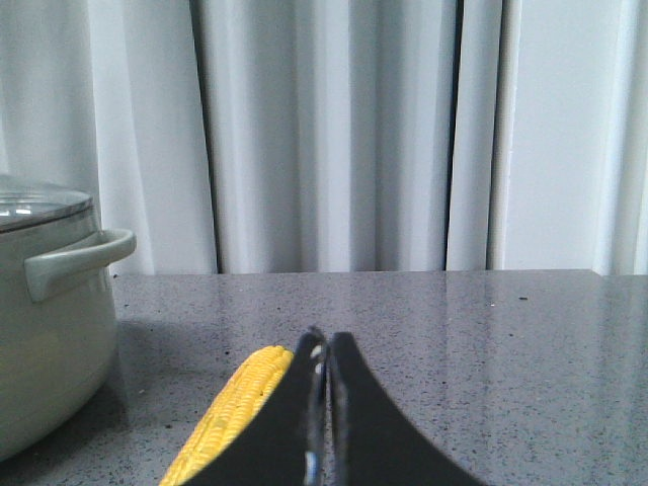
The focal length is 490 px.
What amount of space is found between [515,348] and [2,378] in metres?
0.372

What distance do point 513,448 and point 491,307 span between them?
0.237 meters

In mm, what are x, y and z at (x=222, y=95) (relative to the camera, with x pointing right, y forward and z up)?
(-131, 618, 170)

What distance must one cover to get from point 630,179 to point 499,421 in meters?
0.435

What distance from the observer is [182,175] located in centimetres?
62.9

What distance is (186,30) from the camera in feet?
1.982

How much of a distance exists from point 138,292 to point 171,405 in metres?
0.265

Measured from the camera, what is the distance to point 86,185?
26.17 inches

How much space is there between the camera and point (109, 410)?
0.344 m

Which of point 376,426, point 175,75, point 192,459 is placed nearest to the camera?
point 376,426

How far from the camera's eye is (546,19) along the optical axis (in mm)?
597

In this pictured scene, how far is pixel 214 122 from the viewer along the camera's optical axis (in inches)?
24.95

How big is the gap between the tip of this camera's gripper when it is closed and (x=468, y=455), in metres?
0.217

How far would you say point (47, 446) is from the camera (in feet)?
1.006

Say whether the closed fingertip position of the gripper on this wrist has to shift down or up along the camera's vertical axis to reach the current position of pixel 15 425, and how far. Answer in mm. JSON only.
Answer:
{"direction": "down", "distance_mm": 73}

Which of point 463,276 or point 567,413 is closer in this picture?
point 567,413

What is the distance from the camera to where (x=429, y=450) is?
0.069m

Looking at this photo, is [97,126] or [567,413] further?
[97,126]

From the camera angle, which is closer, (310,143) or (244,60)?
(244,60)

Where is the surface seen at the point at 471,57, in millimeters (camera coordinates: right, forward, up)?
(176, 614, 216)

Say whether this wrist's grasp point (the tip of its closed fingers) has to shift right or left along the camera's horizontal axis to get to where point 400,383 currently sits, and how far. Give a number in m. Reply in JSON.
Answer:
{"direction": "right", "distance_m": 0.054}

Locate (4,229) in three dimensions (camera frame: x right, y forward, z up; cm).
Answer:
(-17.2, 26.7, 0.2)

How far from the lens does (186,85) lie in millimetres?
610

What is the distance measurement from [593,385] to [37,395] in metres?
0.369

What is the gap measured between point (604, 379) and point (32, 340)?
38.7cm

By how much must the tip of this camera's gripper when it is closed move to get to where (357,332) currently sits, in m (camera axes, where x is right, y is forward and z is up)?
(0.027, 0.346, -0.062)

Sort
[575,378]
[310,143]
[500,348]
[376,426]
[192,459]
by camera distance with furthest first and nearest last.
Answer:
[310,143] → [500,348] → [575,378] → [192,459] → [376,426]
